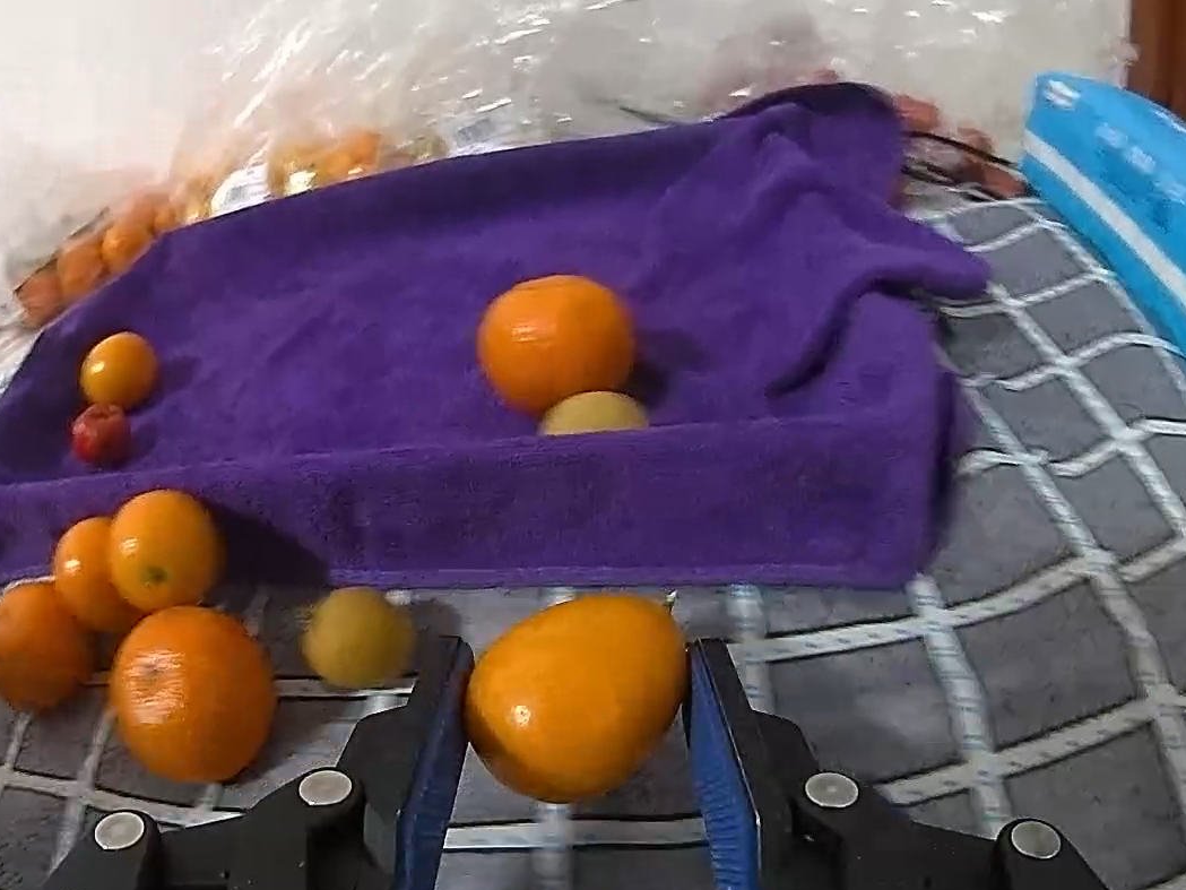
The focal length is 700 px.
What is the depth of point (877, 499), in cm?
13.8
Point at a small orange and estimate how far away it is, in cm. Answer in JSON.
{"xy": [118, 369], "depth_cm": 23.9}
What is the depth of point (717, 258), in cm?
24.1
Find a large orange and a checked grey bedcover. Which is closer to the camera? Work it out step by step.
Large orange: pixel (556, 342), depth ~ 18.0 cm
Checked grey bedcover: pixel (1132, 570), depth ~ 12.5 cm
Comparison: 12.5 < 18.0
Answer: checked grey bedcover
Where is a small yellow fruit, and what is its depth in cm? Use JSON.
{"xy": [358, 634], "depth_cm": 14.4}
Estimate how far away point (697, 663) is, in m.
0.110
